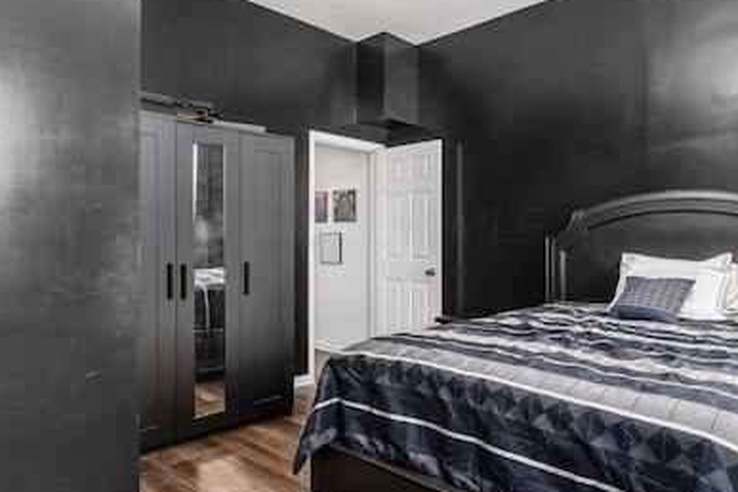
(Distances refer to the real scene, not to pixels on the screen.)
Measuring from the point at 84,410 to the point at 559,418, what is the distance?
161 cm

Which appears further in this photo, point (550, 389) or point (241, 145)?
point (241, 145)

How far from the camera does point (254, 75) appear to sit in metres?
4.22

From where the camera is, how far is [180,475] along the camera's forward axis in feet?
9.66

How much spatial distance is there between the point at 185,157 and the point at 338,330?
9.59 ft

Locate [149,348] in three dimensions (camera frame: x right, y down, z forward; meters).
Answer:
(-1.21, 0.56, 3.21)

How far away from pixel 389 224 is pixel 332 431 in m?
3.11

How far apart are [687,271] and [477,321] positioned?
122 centimetres

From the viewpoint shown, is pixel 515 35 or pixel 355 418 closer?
pixel 355 418

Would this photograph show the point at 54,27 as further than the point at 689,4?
No

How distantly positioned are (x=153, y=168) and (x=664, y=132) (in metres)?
3.14

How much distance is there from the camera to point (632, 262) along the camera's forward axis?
317 centimetres

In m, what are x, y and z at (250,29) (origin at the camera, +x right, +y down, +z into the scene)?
(-0.88, -1.66, 4.20)

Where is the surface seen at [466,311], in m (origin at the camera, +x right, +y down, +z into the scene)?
(0.82, 0.54, 4.49)

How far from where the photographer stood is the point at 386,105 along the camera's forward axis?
461cm

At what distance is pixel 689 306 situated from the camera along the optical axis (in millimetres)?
2673

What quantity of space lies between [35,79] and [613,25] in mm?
3409

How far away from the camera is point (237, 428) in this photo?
3641mm

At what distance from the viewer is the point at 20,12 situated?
1.87 meters

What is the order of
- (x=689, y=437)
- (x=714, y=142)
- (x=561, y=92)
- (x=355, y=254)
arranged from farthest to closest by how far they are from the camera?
(x=355, y=254)
(x=561, y=92)
(x=714, y=142)
(x=689, y=437)

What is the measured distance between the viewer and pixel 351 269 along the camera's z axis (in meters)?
5.60

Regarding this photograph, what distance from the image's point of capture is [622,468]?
1.37 metres

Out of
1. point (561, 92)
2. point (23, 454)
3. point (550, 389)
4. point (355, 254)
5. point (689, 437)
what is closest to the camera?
point (689, 437)
